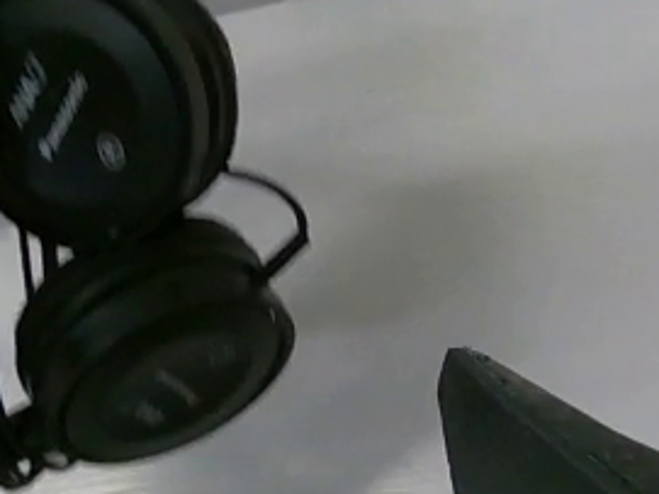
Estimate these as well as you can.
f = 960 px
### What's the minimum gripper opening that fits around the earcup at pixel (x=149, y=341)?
63 millimeters

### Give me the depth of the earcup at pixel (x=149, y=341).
225 millimeters

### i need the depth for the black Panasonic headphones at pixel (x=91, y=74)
215 millimeters

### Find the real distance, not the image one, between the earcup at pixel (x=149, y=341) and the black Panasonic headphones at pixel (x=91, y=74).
63 millimeters

